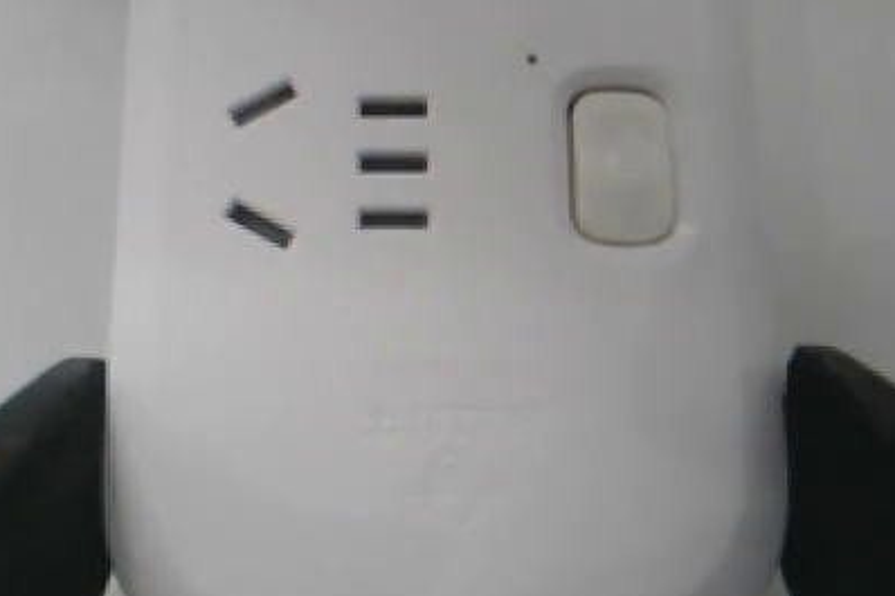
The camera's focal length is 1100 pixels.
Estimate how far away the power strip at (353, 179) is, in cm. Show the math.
Actual size ≈ 6.1 cm
Edge pixels: (120, 179), (740, 179)
Size in the image = 740 - 120 = 620 px
Distance = focal length × actual size / size in the image = 1100 × 6.1 / 620 = 10.8 cm
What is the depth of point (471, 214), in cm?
10.6
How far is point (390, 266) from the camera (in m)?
0.10
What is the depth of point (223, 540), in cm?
9.9
